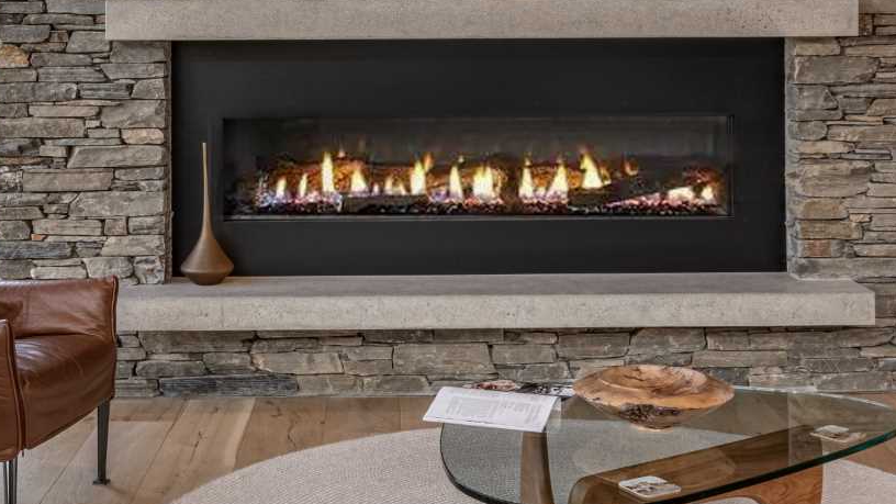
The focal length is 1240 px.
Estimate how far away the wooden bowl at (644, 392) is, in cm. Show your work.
Edges: (573, 385), (733, 397)
Physical span: about 37.8 cm
Span in the image = sqrt((733 - 573)^2 + (397 - 385)^2) = 160 px
Depth = focal length * physical span / span in the image = 1240 * 37.8 / 160 = 292.9 cm
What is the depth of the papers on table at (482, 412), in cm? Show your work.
Edges: (429, 404), (551, 414)
Physical span: about 28.5 cm
Span in the image = sqrt((551 - 429)^2 + (414 - 404)^2) = 122 px
Depth = focal length * physical span / span in the image = 1240 * 28.5 / 122 = 289.7 cm
